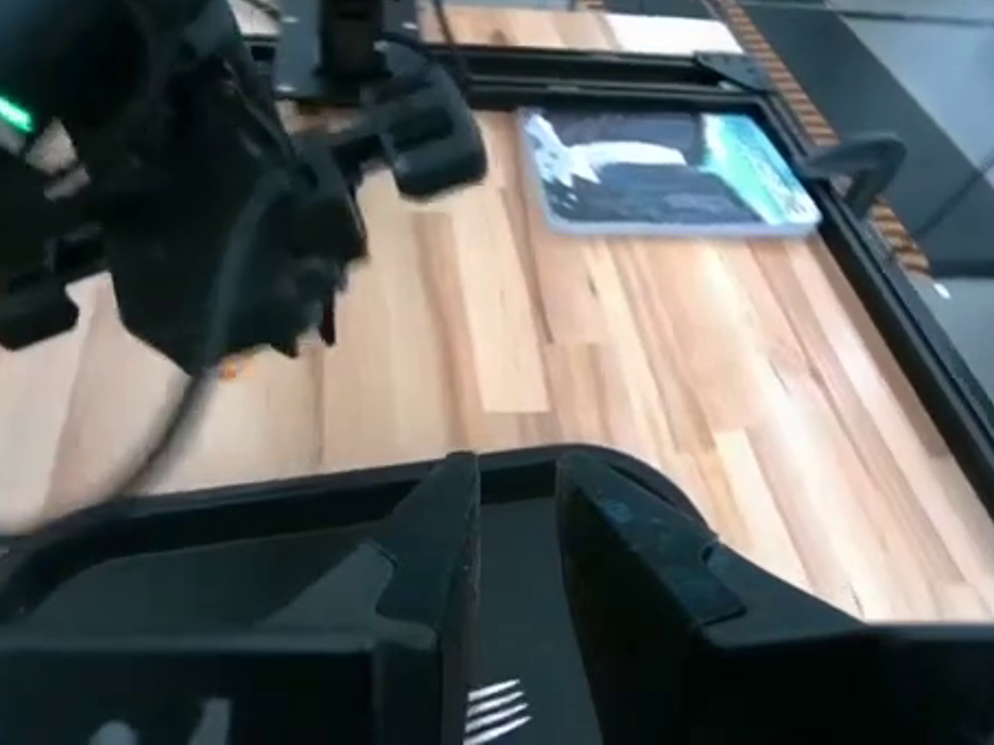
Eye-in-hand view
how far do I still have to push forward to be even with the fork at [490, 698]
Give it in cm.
about 15 centimetres
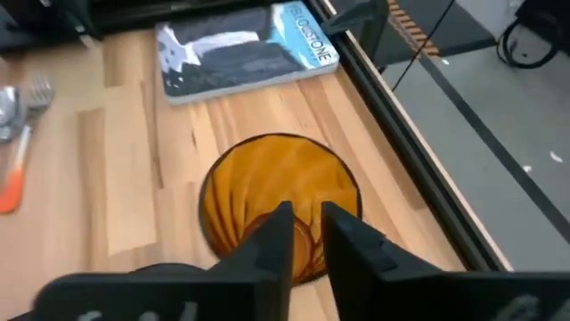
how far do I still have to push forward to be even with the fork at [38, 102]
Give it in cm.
about 24 centimetres
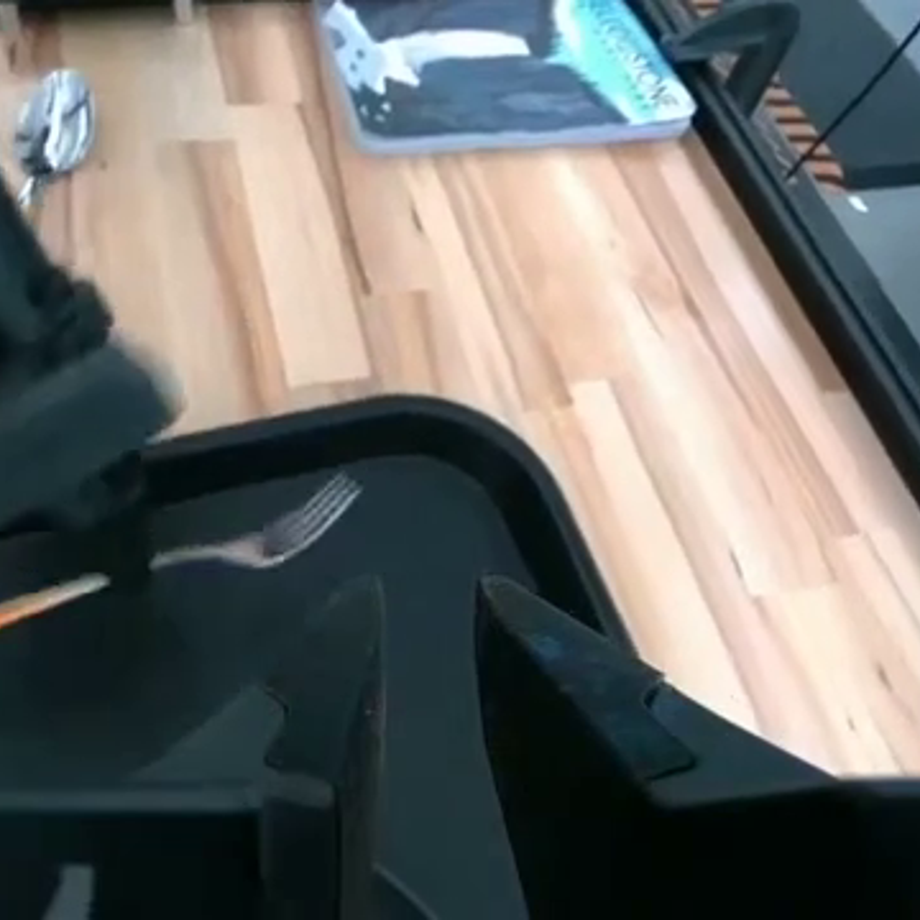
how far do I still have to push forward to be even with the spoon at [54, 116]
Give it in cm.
about 39 centimetres
